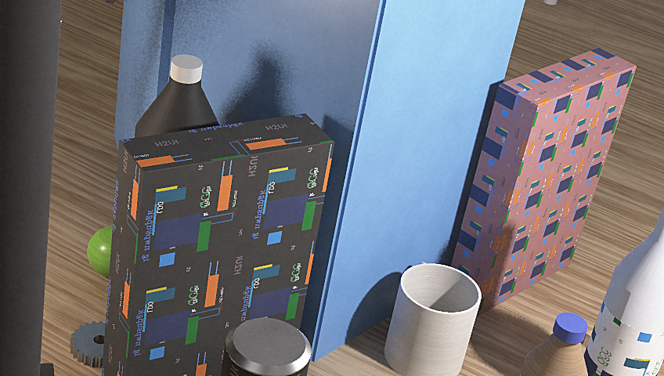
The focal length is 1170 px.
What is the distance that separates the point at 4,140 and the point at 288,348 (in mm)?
212

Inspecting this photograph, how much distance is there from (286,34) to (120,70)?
17.53 inches

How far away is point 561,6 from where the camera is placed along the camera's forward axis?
225.6cm

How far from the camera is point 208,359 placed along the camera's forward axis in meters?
1.165

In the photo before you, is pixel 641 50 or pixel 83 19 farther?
pixel 641 50

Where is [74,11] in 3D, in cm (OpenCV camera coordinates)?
(-41.6, -28.5, 189.7)

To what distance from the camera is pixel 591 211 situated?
162.8 centimetres

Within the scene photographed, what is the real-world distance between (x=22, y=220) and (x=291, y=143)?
1.184 feet

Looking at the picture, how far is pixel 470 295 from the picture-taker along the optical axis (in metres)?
1.278

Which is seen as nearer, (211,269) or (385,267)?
(211,269)

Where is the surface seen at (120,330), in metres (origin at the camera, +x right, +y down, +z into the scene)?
(-0.199, 0.134, 1.108)

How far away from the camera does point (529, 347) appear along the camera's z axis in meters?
1.350

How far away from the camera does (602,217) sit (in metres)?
1.620

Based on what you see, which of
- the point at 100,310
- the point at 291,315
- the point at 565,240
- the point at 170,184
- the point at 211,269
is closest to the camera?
the point at 170,184

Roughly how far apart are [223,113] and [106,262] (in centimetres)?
22.1

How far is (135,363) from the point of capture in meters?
1.115

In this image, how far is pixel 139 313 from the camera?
108.2 centimetres

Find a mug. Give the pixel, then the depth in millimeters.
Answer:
(427, 330), 1230 millimeters
